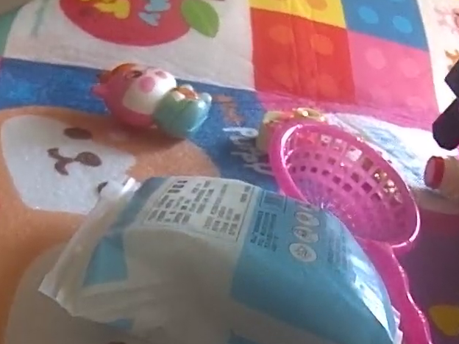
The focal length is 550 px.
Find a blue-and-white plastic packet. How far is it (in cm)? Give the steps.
Position in the image: (247, 278)
Edge pixels: (84, 223), (399, 331)
Size in pixels = sqrt((399 - 84)**2 + (331 - 223)**2) = 333 px
True size ~ 10.7 cm
Distance from the camera = focal length * true size / size in pixels = 550 * 10.7 / 333 = 17.7 cm
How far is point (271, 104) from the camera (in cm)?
41.5
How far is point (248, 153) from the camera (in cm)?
33.2
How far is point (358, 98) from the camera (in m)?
0.471
